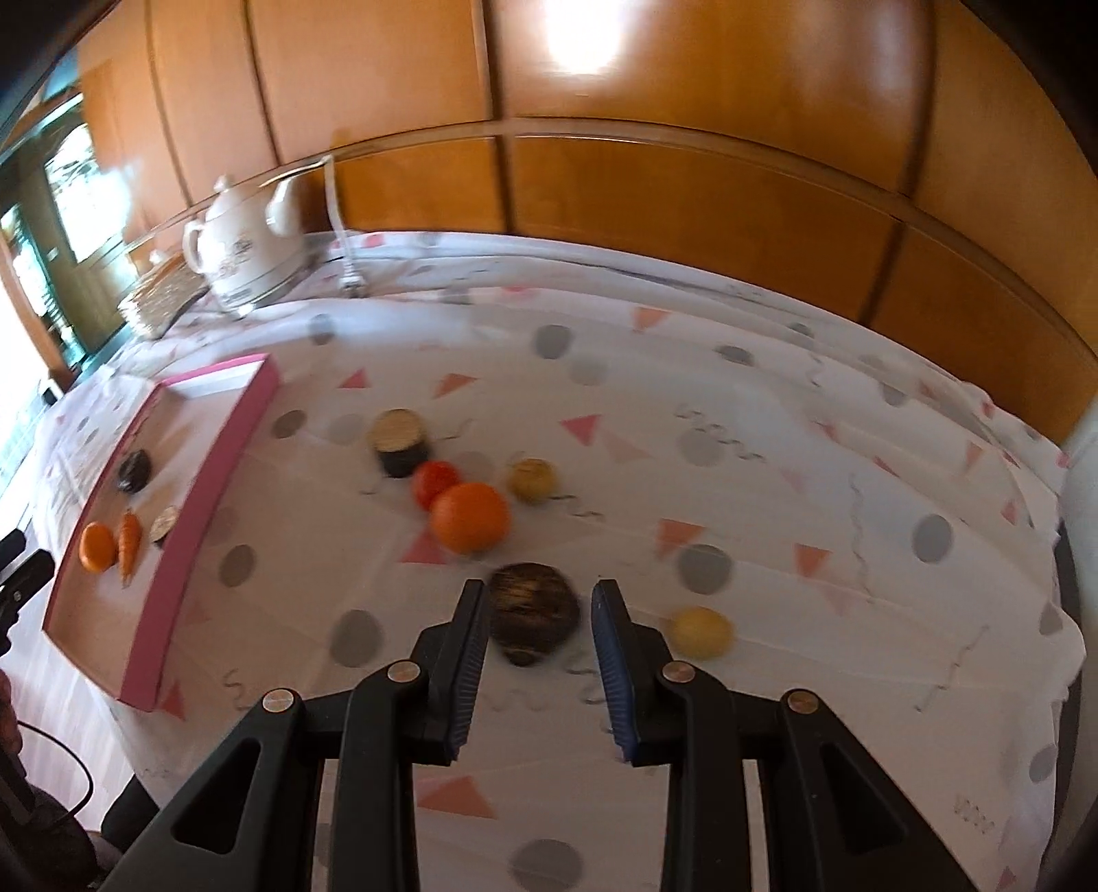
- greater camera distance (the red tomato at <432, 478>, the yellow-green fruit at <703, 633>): The red tomato
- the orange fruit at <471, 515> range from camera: 20 centimeters
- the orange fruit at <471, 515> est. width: 4 centimeters
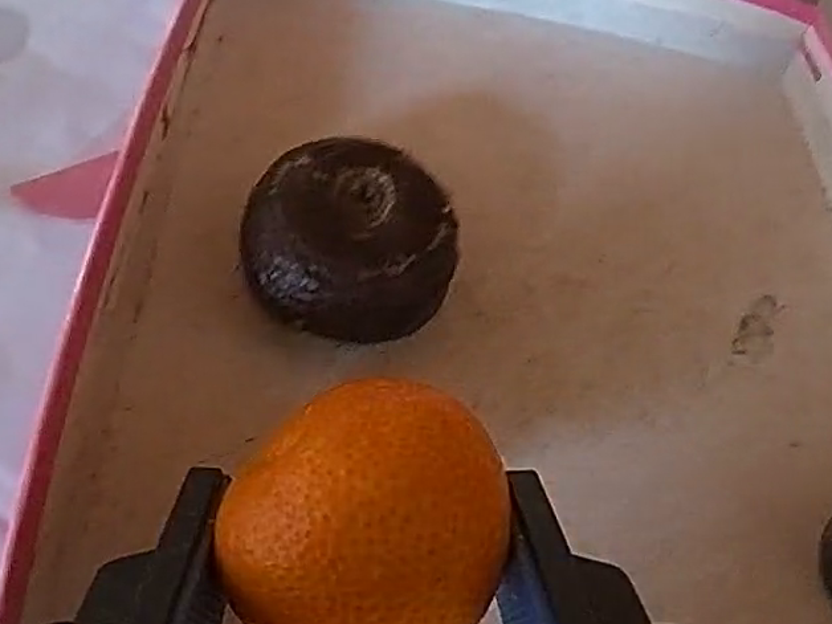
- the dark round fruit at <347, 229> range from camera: 15 centimeters
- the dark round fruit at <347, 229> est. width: 4 centimeters
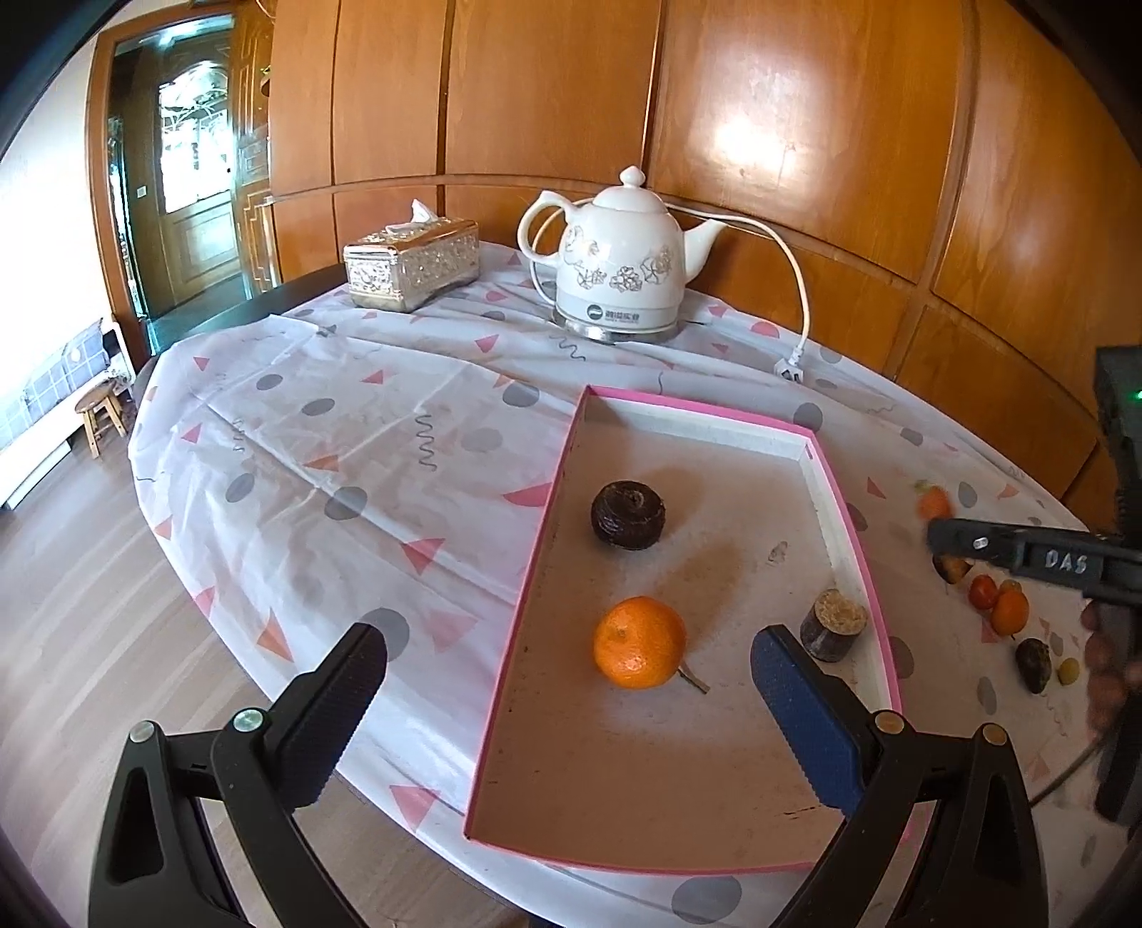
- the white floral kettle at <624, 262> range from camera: 40 centimeters
